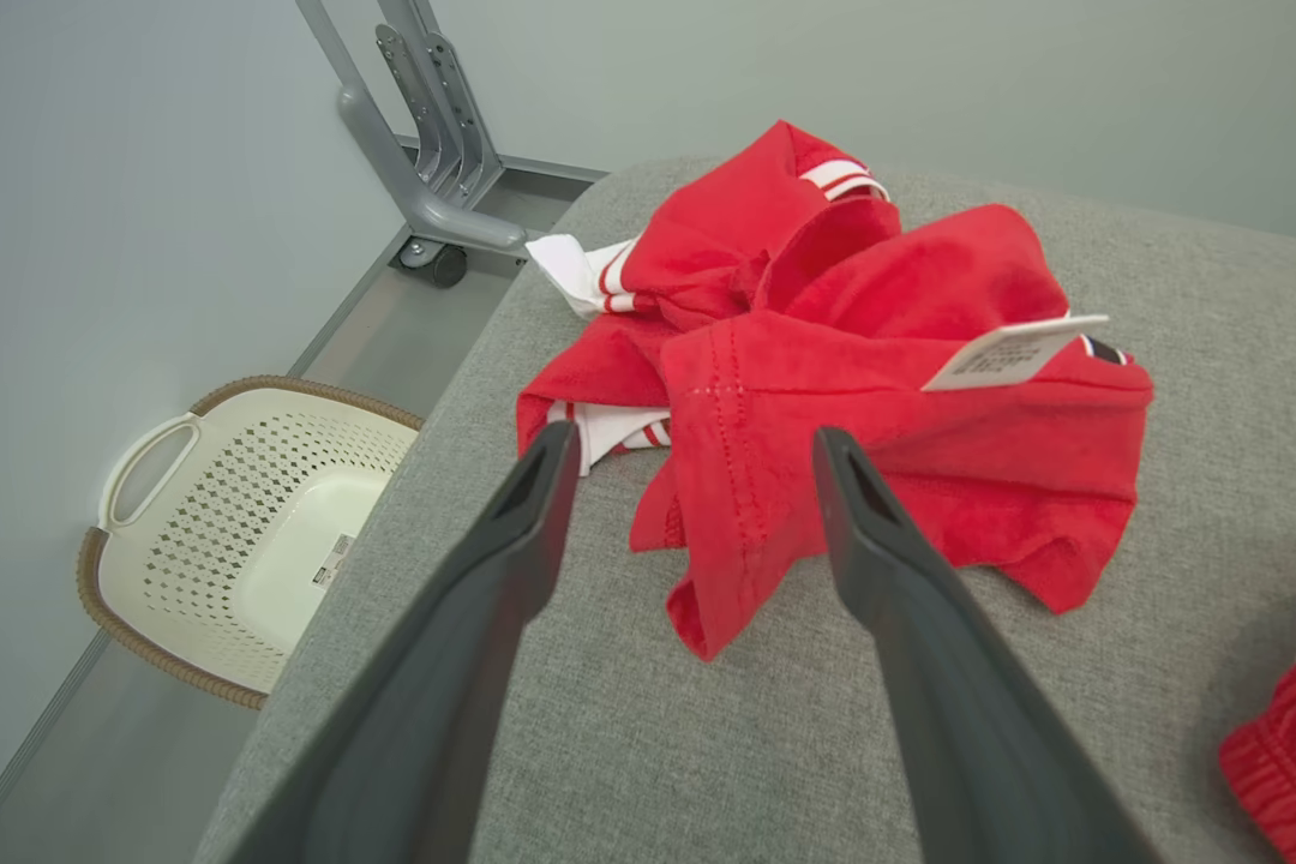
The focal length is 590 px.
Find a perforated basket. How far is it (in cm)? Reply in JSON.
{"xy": [259, 541], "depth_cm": 58.7}
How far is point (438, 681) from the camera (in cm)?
6.2
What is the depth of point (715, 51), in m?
0.530
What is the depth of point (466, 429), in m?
0.231
